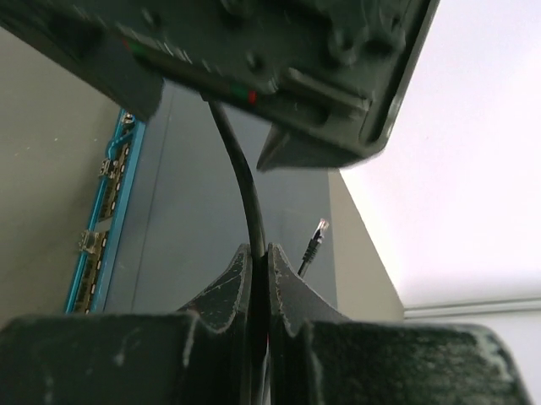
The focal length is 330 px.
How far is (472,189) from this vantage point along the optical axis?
0.62 meters

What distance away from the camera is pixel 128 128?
0.778 ft

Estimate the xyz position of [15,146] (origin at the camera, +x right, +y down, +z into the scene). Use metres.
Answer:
(-0.154, -0.036, 0.198)

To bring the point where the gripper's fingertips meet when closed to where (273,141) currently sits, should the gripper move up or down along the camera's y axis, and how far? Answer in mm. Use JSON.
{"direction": "up", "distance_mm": 41}

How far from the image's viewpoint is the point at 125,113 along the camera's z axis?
9.40 inches

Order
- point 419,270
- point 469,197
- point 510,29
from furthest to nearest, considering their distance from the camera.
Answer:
point 419,270
point 469,197
point 510,29

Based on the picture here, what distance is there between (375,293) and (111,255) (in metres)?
0.56

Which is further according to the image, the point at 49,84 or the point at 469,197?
the point at 469,197

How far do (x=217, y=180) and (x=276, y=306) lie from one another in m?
0.21

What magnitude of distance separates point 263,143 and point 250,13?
0.30m

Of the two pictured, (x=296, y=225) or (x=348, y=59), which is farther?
(x=296, y=225)

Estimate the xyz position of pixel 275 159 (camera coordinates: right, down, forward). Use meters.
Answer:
(0.002, -0.016, 0.118)

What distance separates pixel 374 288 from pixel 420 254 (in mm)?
166

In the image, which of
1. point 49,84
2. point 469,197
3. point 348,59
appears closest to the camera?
point 348,59

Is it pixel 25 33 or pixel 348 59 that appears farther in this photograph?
pixel 25 33

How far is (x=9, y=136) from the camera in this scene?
0.20 meters

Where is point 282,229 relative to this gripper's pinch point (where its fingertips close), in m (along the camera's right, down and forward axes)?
(0.016, 0.005, 0.196)

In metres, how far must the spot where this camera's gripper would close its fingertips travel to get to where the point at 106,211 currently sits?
0.12

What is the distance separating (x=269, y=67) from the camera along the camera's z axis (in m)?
0.06

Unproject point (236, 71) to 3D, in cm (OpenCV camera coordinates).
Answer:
(-0.6, -2.6, 6.3)

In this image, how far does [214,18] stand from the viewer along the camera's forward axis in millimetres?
61

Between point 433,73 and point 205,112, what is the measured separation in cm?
43.2

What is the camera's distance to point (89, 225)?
218 millimetres

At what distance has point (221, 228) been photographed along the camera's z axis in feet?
0.88

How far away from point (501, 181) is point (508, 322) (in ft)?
0.98

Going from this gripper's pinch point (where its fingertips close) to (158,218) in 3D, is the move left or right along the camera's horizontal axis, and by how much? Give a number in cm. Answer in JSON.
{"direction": "left", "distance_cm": 7.1}

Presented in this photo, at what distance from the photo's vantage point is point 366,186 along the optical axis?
68.7cm
